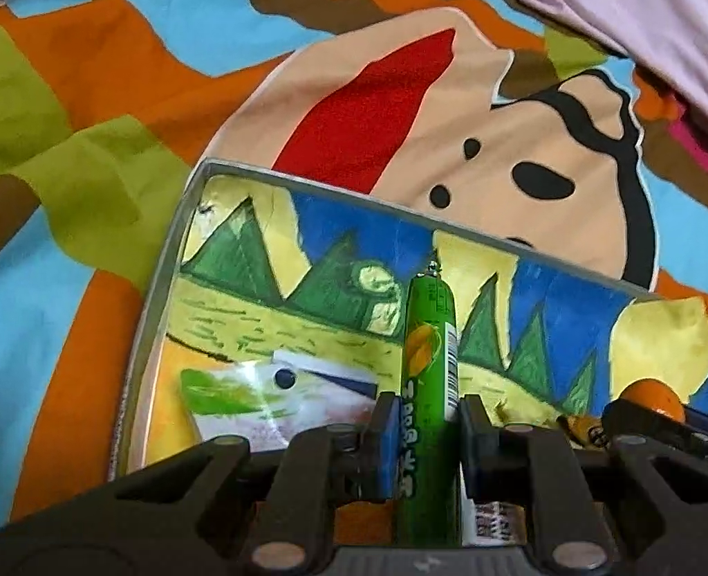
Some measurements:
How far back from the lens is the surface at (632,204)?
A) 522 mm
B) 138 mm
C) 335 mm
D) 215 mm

C

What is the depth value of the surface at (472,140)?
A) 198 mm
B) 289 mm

B

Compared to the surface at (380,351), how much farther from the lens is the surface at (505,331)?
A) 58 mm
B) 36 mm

B

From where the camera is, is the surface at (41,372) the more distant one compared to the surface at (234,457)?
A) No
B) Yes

B

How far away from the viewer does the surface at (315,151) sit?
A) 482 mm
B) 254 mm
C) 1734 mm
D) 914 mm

B

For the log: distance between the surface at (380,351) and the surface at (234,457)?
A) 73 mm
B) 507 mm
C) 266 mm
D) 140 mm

D

